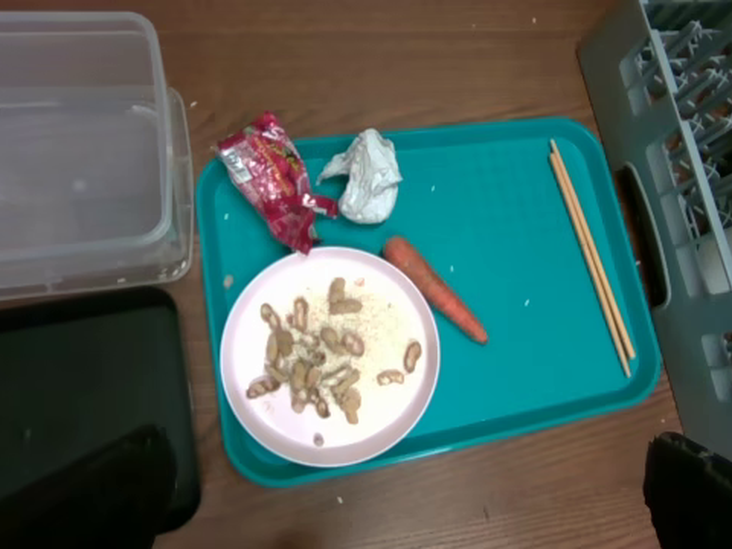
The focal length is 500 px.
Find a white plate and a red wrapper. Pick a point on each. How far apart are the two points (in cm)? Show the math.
White plate: at (285, 429), depth ≈ 42.1 cm
Red wrapper: at (260, 157), depth ≈ 43.8 cm
Difference across the image ≈ 23.7 cm
Depth difference = 43.8 - 42.1 = 1.7 cm
Total distance = √(difference across the image² + depth difference²) = √(23.7² + 1.7²) = 23.8 cm
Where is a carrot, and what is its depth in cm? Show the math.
Pixel: (401, 253)
Edge pixels: (388, 241), (486, 341)
Size in pixels = √((486 - 388)² + (341 - 241)²) = 140 px
Physical size ≈ 12.9 cm
Depth = focal length · physical size / size in pixels = 500 · 12.9 / 140 = 46.1 cm
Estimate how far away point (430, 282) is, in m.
0.45
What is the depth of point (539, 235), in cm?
50.6
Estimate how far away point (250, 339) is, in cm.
42.7
